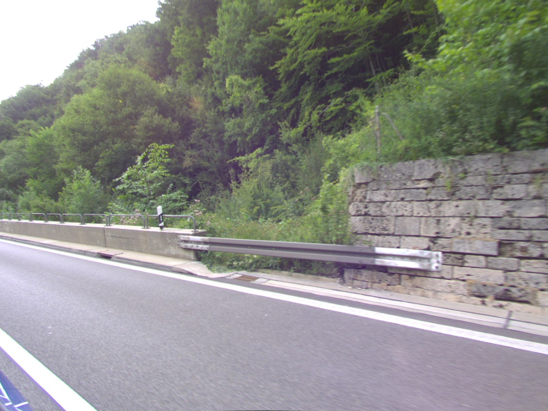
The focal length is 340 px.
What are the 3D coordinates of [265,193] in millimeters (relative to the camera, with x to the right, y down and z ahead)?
(-318, -449, 12873)

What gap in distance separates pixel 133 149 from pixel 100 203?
463 centimetres

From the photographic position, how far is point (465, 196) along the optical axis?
5470 mm

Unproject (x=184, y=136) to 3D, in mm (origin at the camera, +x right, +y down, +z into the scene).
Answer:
(-7831, -5864, 29751)

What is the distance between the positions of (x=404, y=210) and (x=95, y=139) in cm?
2737

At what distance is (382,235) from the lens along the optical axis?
6097 millimetres

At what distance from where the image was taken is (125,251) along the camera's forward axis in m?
10.5

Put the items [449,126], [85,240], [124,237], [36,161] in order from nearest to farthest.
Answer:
[449,126] → [124,237] → [85,240] → [36,161]

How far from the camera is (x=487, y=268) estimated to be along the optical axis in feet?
16.6

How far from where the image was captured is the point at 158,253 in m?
9.56

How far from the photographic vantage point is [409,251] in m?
5.64

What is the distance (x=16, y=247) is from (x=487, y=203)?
16495 mm

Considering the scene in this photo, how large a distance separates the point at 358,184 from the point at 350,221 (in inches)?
30.0

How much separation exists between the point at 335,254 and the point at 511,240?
105 inches

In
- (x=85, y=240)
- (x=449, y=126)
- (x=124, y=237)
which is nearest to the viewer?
(x=449, y=126)

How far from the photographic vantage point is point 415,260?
18.5ft

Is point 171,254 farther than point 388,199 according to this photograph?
Yes

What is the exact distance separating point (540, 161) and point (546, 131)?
123 cm

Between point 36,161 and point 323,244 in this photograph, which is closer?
point 323,244

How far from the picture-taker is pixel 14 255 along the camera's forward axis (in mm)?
11387

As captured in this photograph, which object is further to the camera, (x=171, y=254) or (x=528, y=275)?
(x=171, y=254)

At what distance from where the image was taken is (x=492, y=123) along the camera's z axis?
553 centimetres

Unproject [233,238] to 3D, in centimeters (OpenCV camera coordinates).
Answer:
(-109, 88, 918)
